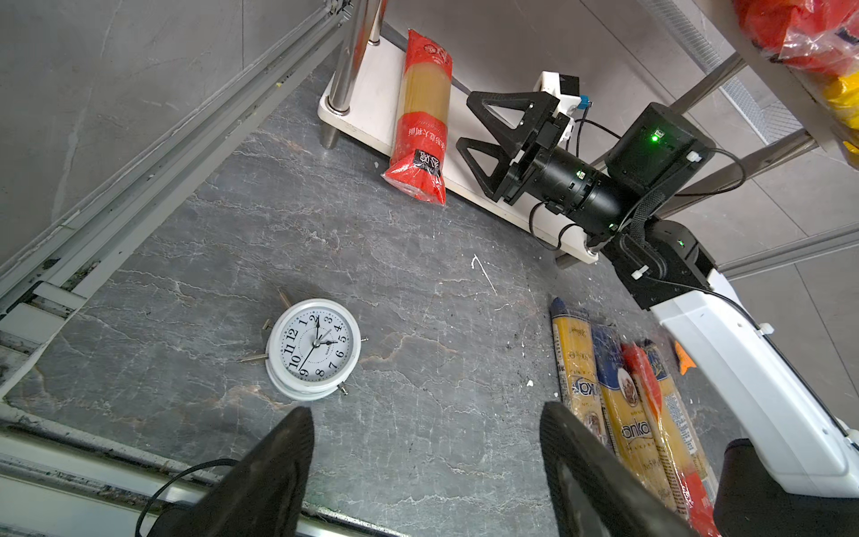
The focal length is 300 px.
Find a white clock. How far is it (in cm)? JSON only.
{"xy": [314, 340], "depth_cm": 28.5}
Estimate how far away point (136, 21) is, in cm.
27.0
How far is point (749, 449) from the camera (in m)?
0.32
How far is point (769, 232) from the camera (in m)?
0.76
